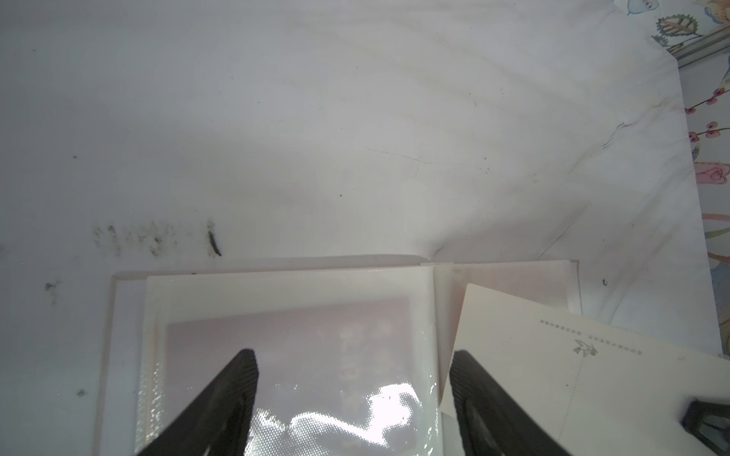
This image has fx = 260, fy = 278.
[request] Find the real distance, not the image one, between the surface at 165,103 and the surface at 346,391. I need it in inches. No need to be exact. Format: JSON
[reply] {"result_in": 8}
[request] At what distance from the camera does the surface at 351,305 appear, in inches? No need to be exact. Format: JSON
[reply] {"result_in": 7}
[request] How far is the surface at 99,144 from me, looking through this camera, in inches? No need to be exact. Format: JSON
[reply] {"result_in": 5}
